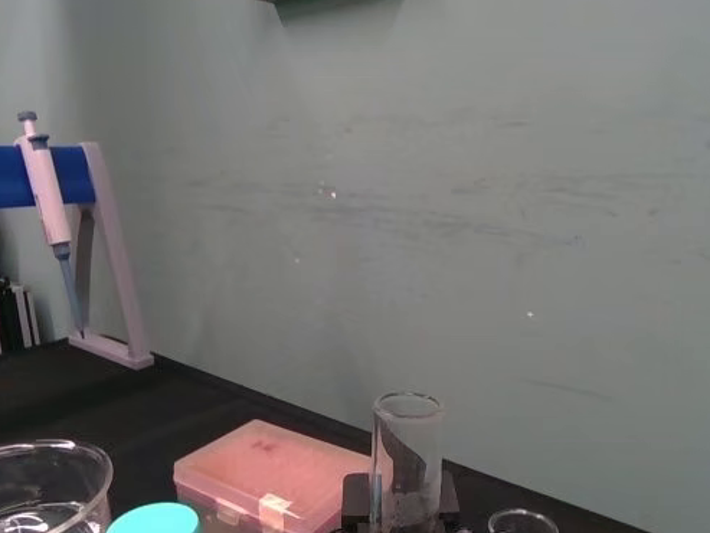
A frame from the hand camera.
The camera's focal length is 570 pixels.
In this picture, how far from the camera is the pipette stand at <115, 249>?
[A] 92 in [B] 50 in [C] 15 in [D] 27 in
-> [D] 27 in
The spot at <553, 378> and the spot at <172, 244>: how much farther off is the second one?
[A] 11 in [B] 18 in
-> [B] 18 in
Please verify whether the lens is less than 4 in from the spot at <149, 514>.
[A] No [B] Yes
-> [A] No
Need depth of the spot at <3, 334> from the camera.
[A] 72 in [B] 45 in [C] 115 in [D] 185 in
-> [B] 45 in
camera to the spot at <195, 110> distance pls
[A] 41 in [B] 69 in
-> [A] 41 in
